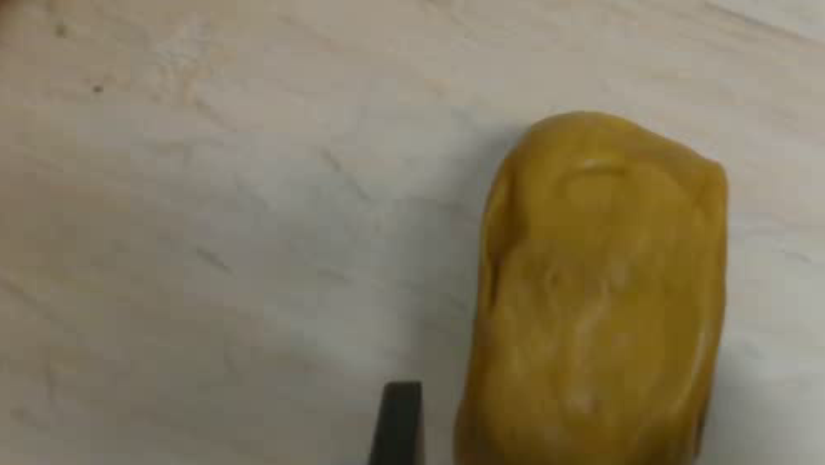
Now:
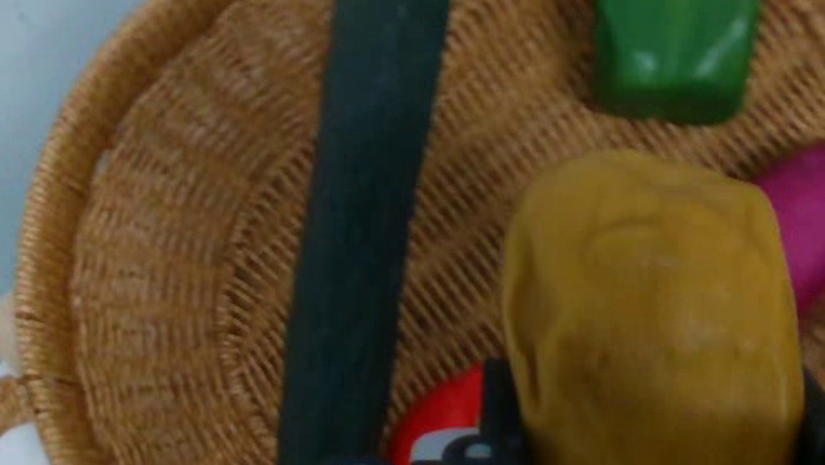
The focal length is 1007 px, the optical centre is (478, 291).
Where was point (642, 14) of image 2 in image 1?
out of view
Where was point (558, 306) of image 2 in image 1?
moved
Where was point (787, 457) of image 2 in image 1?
moved
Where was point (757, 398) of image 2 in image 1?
moved
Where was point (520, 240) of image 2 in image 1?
moved
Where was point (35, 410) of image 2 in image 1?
out of view
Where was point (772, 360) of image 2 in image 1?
moved
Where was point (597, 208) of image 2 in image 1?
moved
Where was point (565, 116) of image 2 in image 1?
out of view
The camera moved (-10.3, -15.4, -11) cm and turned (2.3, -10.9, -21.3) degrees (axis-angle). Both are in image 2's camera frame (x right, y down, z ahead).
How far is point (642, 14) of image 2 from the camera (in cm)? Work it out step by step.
Match in image 1: out of view, so can't triangulate
Depth ≈ 34.7 cm
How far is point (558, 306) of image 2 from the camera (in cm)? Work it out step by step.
Match in image 1: it moved, so can't triangulate
Depth ≈ 16.0 cm
